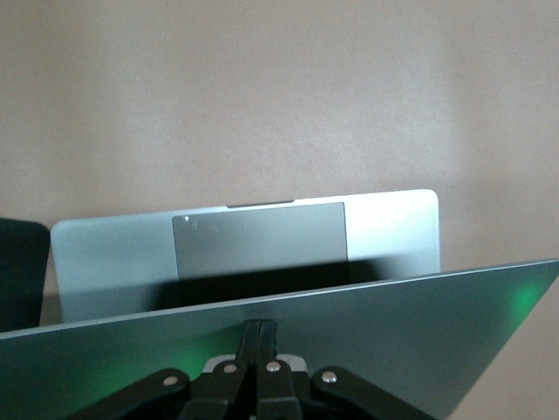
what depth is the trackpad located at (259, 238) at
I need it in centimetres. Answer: 26.4 centimetres
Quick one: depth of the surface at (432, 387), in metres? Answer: 0.210 metres
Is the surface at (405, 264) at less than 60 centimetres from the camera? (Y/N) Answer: Y
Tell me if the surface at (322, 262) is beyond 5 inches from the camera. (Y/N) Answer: Y
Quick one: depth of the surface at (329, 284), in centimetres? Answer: 27.5 centimetres
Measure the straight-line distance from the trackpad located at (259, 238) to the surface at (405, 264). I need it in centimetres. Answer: 12.6 centimetres
